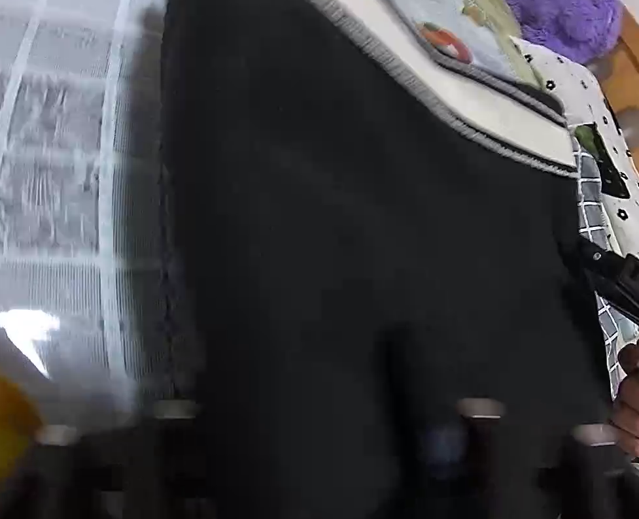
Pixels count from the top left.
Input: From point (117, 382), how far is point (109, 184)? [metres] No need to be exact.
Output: ~0.07 meters
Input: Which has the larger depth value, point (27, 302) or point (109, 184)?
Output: point (109, 184)
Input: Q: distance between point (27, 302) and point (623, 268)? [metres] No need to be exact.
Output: ~0.31 meters
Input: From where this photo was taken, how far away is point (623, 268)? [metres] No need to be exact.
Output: ~0.22 meters
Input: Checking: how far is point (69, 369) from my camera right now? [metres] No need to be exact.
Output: ~0.10 meters
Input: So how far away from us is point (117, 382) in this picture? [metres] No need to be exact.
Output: ~0.10 meters
